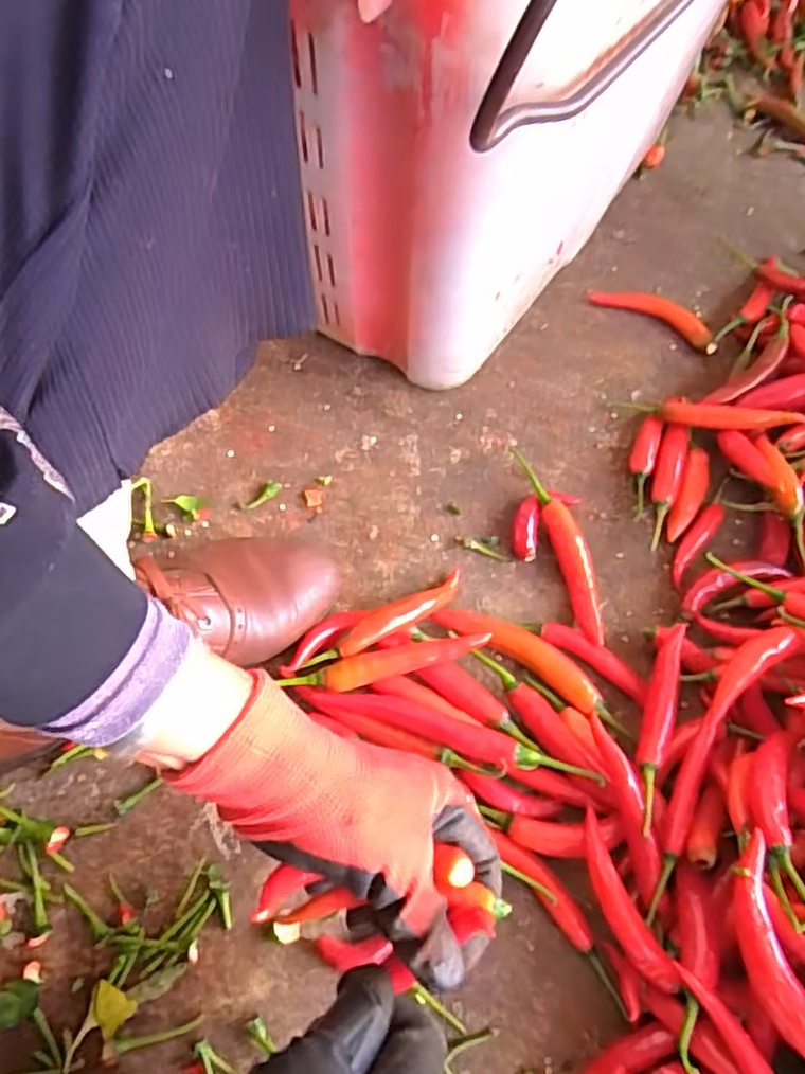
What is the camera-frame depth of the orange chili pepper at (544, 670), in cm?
48.7
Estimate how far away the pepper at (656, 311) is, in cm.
62.6
